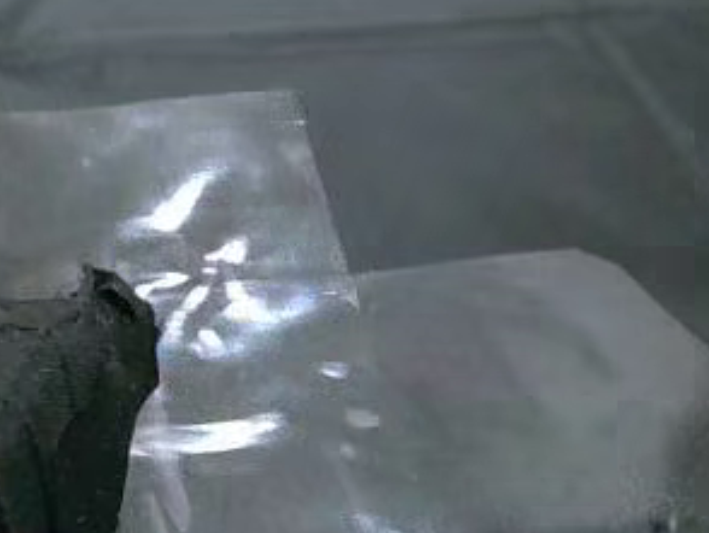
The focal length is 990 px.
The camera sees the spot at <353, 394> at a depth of 6.9in.
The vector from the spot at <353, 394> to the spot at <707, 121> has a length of 4.8in.
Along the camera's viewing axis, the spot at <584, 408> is 6.9in out.
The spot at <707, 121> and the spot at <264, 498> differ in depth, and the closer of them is the spot at <264, 498>.
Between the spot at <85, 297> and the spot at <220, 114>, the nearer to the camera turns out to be the spot at <85, 297>.
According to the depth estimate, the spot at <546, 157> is 8.7in from the camera.
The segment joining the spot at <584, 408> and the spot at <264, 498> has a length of 2.3in.
